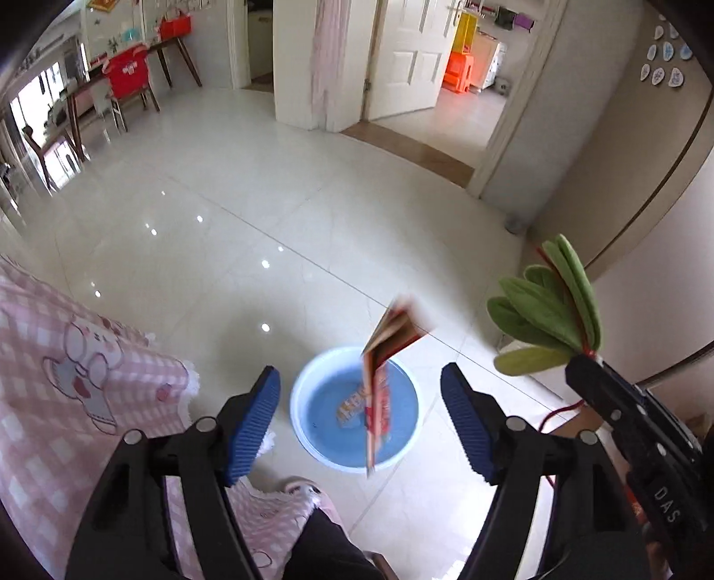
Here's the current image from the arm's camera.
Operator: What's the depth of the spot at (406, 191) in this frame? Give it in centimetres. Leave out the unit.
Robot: 115.9
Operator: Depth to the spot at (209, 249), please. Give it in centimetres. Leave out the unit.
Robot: 89.2
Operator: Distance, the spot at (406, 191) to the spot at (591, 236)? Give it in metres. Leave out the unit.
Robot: 0.826
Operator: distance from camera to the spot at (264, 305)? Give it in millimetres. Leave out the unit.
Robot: 816
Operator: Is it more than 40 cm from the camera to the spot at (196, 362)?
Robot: Yes.
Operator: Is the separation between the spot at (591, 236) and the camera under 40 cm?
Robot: No.
